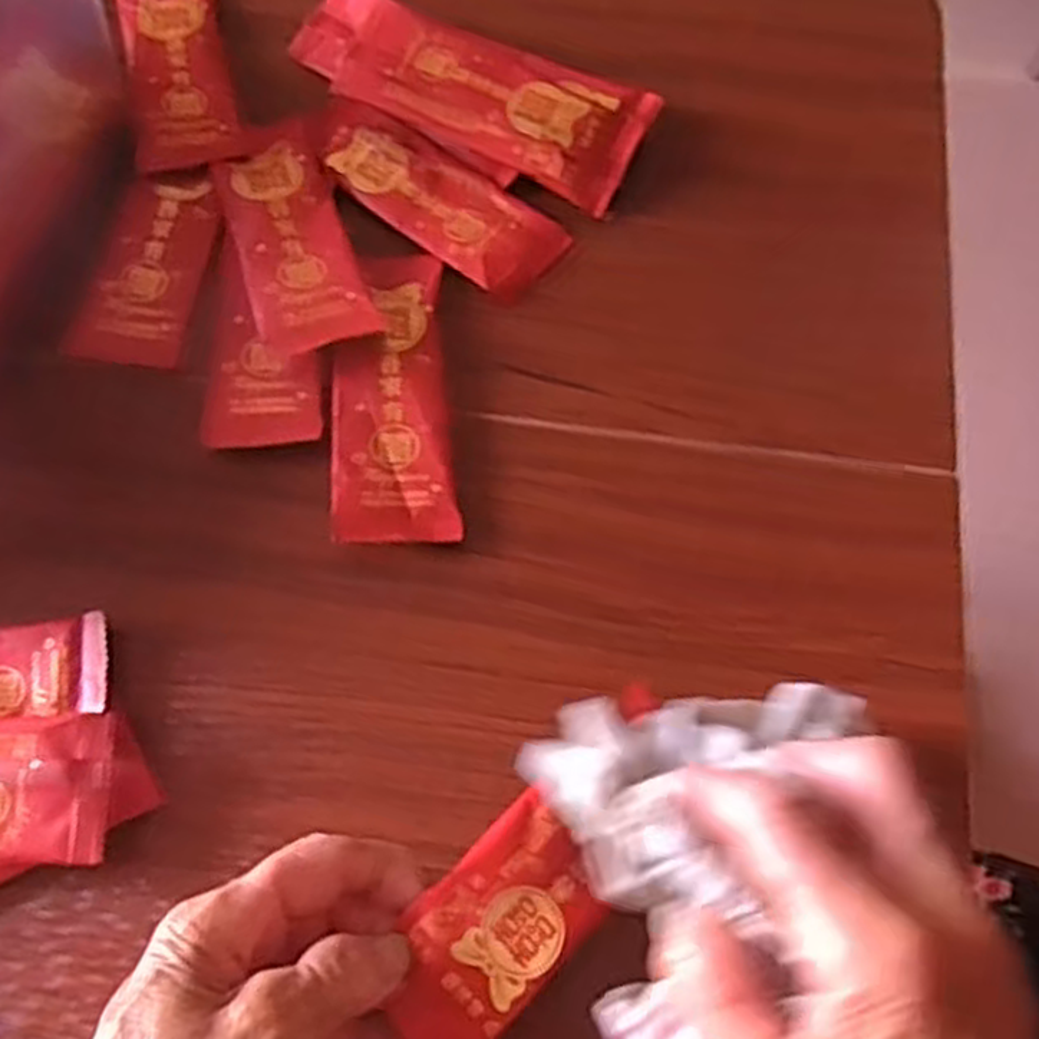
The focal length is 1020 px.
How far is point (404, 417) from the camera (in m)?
0.407
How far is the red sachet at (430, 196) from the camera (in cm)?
46.0
